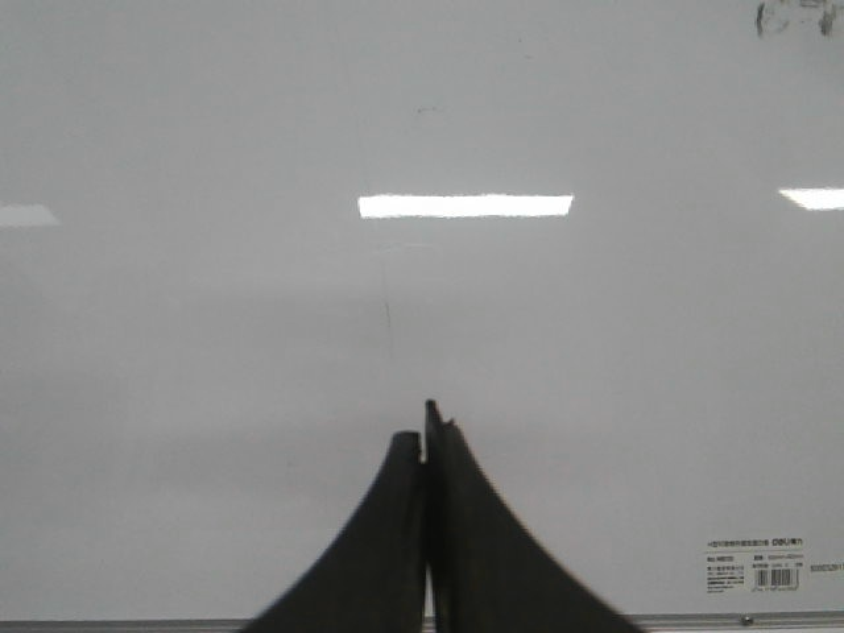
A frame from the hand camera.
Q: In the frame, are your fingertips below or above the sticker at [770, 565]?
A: The fingertips appear above the sticker at [770, 565] in the frame.
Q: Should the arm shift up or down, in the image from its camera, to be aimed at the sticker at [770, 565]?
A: The answer is down.
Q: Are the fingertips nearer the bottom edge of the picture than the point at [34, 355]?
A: Yes.
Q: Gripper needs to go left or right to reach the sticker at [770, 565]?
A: Right for the sticker at [770, 565].
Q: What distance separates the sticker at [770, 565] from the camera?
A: I'd say 339 mm.
